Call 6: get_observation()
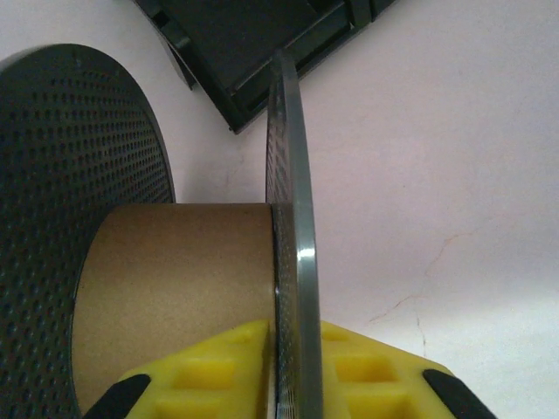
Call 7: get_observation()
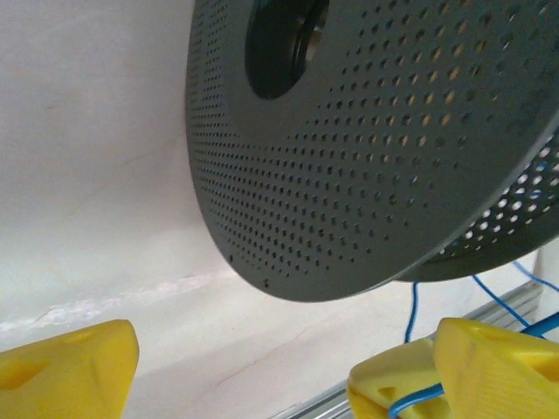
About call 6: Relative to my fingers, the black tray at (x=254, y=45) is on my left.
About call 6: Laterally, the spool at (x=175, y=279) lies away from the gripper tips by 3.3 centimetres to the left.
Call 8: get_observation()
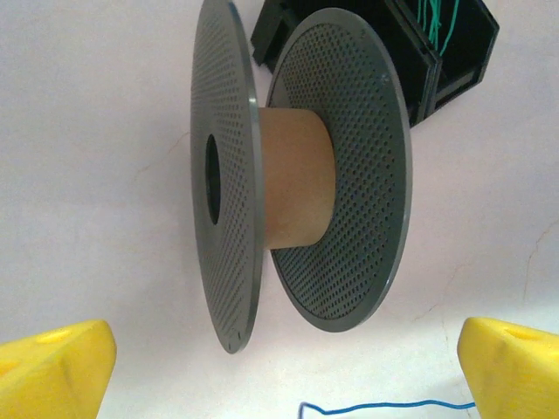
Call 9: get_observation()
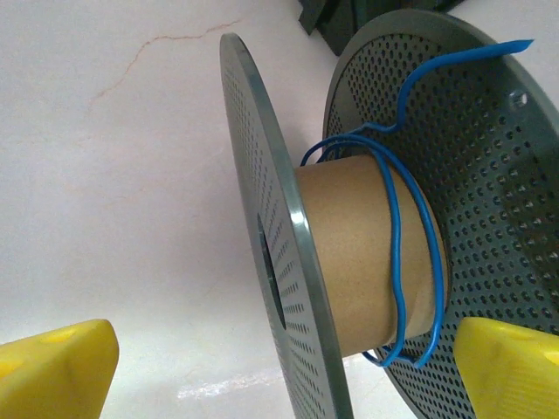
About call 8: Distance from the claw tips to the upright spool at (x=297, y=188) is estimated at 8.4 centimetres.
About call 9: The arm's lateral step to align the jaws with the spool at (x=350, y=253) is 2.5 centimetres to the right.
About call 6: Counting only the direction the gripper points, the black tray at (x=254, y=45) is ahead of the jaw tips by 20.6 centimetres.
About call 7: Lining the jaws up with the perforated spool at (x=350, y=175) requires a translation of 1.7 centimetres to the right and 4.0 centimetres up.
